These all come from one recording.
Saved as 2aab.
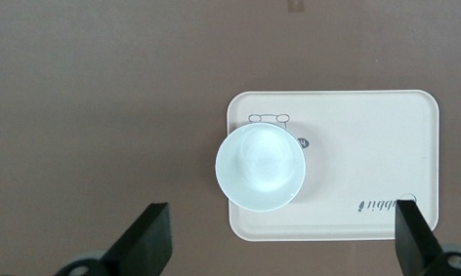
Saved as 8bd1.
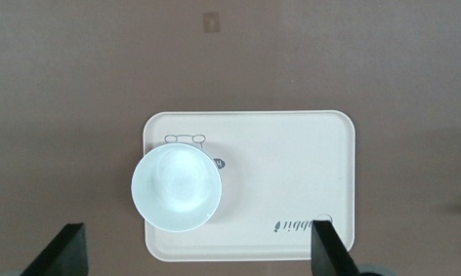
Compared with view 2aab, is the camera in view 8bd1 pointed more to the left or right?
right

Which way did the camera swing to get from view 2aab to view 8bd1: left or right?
right

